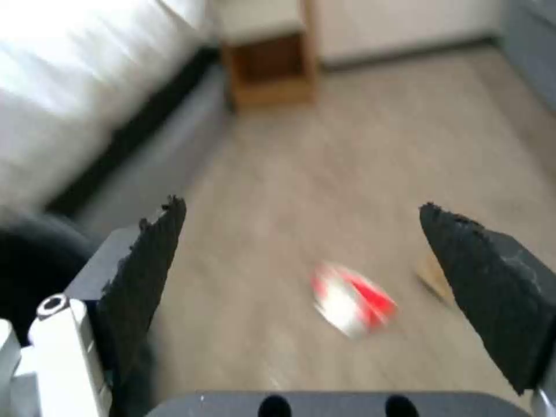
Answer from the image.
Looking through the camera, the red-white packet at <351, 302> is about 60.7 centimetres away.
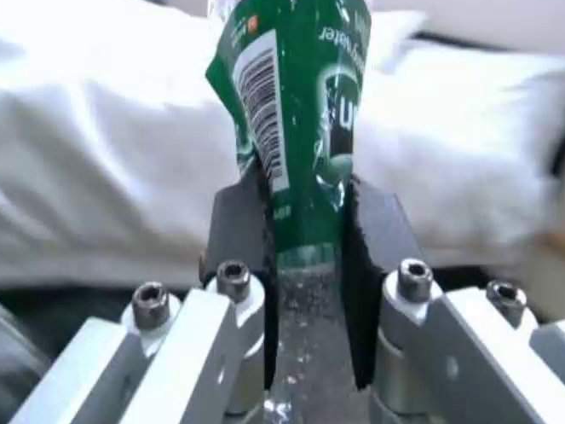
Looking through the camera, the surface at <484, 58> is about 158.1 centimetres away.
